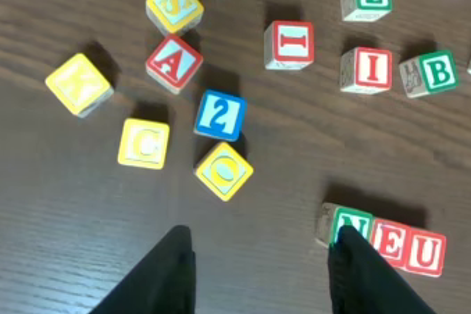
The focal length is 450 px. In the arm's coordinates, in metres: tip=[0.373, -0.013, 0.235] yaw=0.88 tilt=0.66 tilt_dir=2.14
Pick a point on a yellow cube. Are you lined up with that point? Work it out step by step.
Yellow cube: at (222, 172)
Where the gripper would land if it went straight down: (179, 191)
Gap right in the picture ~ 0.026 m
Gap up in the picture ~ 0.014 m
Picture right, in the arm's axes = (cos(yaw), sin(yaw)) = (cos(0.88), sin(0.88)) = (0.637, 0.771)
Picture up, in the arm's axes = (-sin(yaw), cos(yaw)) = (-0.771, 0.637)
Move = gap right * picture right + gap up * picture up = 0.026 * (0.637, 0.771) + 0.014 * (-0.771, 0.637) = (0.006, 0.029) m
New position = tip + move = (0.373, -0.013) + (0.006, 0.029) = (0.379, 0.016) m
Length of the move = sqrt(0.006**2 + 0.029**2) = 0.030 m
Lined up (within 0.02 m)? 0.030 >= 0.02, so no
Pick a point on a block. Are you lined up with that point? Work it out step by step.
Block: at (81, 86)
Where the gripper would land if it went straight down: (179, 191)
Gap right in the picture ~ -0.068 m
Gap up in the picture ~ 0.068 m
Picture right, in the arm's axes = (cos(yaw), sin(yaw)) = (cos(0.88), sin(0.88)) = (0.637, 0.771)
Picture up, in the arm's axes = (-sin(yaw), cos(yaw)) = (-0.771, 0.637)
Move = gap right * picture right + gap up * picture up = -0.068 * (0.637, 0.771) + 0.068 * (-0.771, 0.637) = (-0.096, -0.009) m
New position = tip + move = (0.373, -0.013) + (-0.096, -0.009) = (0.277, -0.022) m
Length of the move = sqrt((-0.096)**2 + (-0.009)**2) = 0.096 m
Lined up (within 0.02 m)? 0.096 >= 0.02, so no
